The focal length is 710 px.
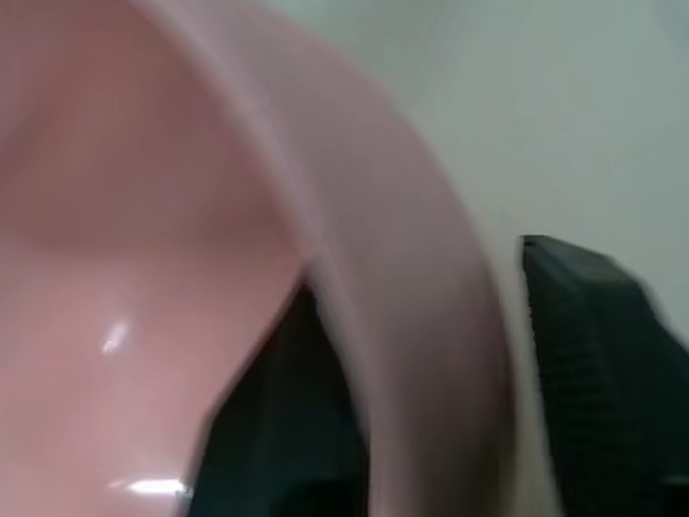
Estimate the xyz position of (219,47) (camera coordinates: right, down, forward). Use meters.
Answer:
(-0.012, -0.020, 0.067)

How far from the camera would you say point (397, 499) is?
6.7cm

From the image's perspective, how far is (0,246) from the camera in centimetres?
14.3

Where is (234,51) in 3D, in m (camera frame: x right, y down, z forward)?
(-0.010, -0.020, 0.067)

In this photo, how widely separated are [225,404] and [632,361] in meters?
0.038

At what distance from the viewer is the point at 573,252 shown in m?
0.079

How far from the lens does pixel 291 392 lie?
0.209 ft

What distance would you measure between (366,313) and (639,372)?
2.6cm

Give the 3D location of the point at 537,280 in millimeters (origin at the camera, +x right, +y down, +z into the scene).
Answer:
(21, 2, 77)

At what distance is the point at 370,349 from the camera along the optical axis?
64 mm

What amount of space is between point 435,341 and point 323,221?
0.060 ft

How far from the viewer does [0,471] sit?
0.488ft

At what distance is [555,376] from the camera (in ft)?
0.244

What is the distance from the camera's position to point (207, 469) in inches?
2.51

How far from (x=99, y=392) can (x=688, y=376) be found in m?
0.125

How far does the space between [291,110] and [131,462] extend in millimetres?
112

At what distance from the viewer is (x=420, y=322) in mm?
71

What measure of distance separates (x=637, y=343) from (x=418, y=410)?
22 millimetres
